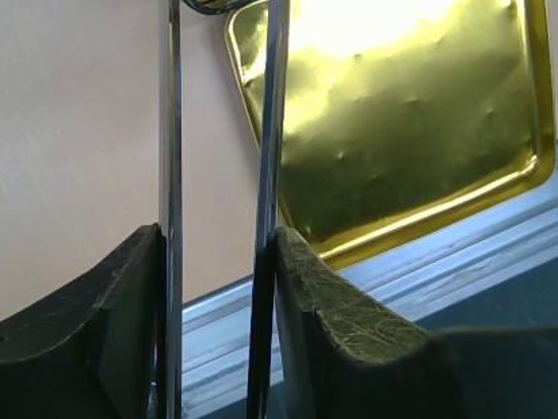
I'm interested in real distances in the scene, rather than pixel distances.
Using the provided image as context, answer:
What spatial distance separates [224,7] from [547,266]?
0.305 metres

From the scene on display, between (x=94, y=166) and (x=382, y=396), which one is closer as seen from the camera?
(x=382, y=396)

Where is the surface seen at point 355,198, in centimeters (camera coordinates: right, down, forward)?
(4.7, -0.7, 33.1)

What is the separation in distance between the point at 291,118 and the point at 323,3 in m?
0.063

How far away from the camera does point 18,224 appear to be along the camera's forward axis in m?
0.280

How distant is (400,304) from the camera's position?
0.379 meters

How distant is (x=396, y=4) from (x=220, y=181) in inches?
5.38

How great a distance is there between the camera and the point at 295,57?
0.282 m

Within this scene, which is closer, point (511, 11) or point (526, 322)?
point (511, 11)

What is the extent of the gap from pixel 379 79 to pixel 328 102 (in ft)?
0.107

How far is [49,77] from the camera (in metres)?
0.253

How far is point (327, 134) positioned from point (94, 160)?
13.1cm

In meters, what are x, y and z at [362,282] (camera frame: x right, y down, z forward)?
(0.055, 0.048, 0.363)

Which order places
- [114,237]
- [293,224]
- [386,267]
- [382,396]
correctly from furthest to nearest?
[386,267] > [293,224] > [114,237] > [382,396]

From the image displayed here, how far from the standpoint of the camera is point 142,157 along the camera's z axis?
0.931ft

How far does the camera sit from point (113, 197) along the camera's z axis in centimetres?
28.9

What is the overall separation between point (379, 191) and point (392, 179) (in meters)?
0.011

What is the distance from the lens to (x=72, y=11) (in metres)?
0.242

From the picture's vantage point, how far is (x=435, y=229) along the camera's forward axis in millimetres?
349

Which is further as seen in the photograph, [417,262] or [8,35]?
[417,262]

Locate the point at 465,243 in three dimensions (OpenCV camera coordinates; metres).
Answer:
(0.126, 0.023, 0.373)

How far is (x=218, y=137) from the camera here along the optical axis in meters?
0.291

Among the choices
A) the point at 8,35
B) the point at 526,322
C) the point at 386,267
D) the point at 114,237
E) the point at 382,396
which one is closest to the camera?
the point at 382,396
